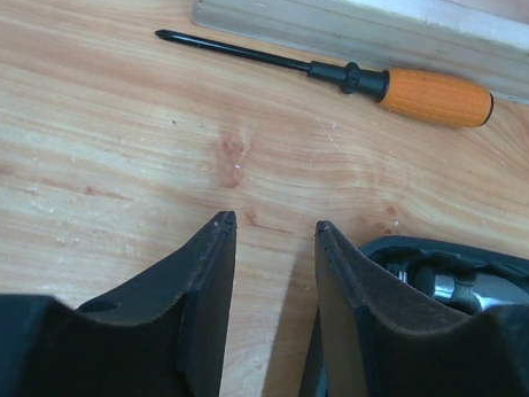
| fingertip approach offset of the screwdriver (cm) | 10.5 |
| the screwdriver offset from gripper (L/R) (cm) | right: 8.0 |
